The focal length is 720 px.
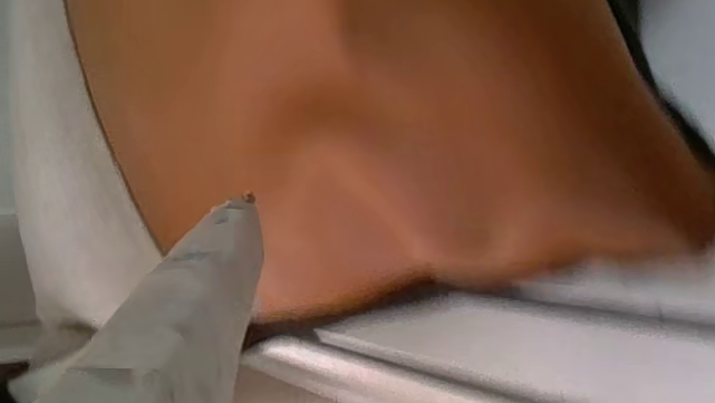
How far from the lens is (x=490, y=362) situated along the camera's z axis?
0.963ft

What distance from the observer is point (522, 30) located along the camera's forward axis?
0.141 meters

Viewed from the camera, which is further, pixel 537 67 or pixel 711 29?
pixel 711 29

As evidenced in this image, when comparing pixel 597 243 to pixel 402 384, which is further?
pixel 402 384

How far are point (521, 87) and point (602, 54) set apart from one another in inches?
0.69

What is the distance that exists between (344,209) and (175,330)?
9.3cm

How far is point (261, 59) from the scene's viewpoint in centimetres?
18.8

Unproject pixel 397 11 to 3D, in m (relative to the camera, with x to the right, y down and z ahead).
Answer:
(0.009, -0.038, 0.151)

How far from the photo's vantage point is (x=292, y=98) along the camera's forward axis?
182 mm

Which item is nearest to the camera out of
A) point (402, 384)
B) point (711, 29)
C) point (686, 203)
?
point (686, 203)

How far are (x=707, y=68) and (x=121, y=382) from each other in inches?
7.56

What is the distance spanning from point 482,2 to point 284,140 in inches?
2.70

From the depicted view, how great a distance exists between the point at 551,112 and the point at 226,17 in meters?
0.096

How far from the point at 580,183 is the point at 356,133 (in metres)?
0.054

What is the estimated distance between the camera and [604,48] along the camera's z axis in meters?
0.140

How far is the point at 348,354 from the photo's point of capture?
384 millimetres

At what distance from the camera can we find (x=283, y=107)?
18.6 cm

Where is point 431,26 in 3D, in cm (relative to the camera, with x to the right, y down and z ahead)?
(1.5, -3.5, 14.9)

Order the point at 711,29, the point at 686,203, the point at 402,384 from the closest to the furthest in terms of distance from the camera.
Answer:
1. the point at 686,203
2. the point at 711,29
3. the point at 402,384

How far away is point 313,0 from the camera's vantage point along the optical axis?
16.4cm

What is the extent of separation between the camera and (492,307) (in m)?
0.293

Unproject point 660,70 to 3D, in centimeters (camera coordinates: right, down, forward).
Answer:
(9.7, -4.2, 22.4)
